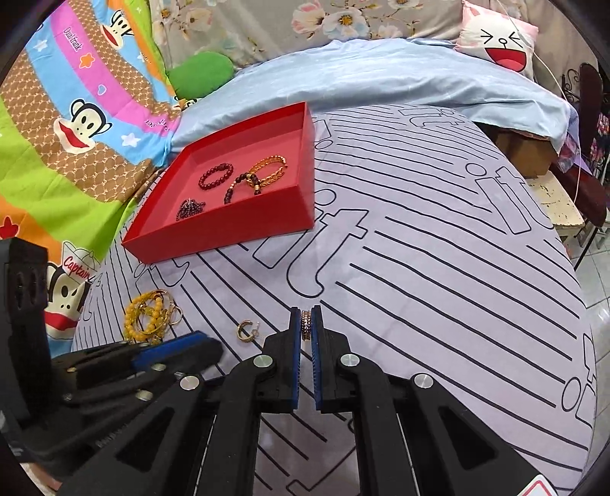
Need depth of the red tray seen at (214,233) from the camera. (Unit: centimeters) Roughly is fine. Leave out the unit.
21

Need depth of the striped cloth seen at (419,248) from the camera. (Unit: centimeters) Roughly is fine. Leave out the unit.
17

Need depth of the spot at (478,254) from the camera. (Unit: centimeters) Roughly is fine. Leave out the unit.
15

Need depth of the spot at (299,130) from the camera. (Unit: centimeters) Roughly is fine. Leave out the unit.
35

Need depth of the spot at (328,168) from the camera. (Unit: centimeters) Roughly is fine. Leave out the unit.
26

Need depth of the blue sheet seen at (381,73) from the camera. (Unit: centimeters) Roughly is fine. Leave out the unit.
40

